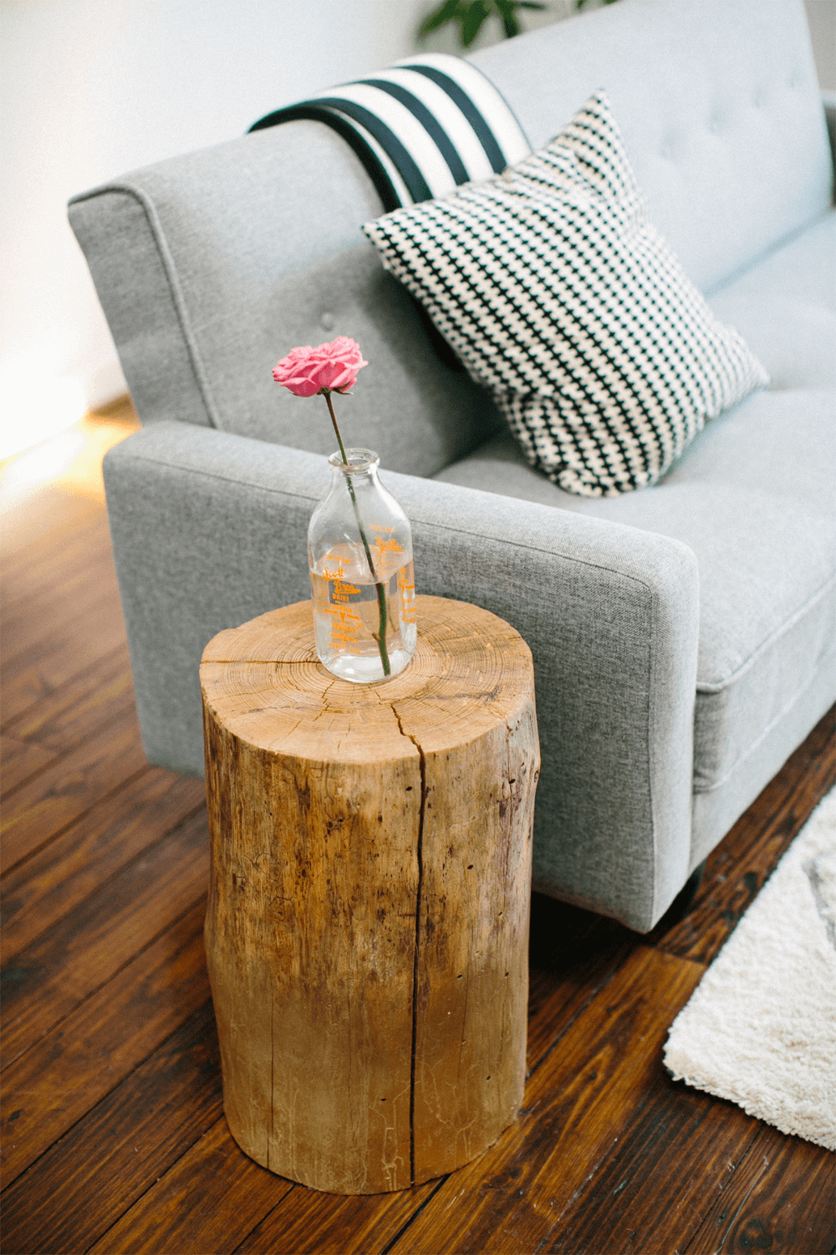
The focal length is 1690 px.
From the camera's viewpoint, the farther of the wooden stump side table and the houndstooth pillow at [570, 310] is the houndstooth pillow.
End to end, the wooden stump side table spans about 0.52 m.
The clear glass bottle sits 1.45 m from the camera.
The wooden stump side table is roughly 0.27 m across.
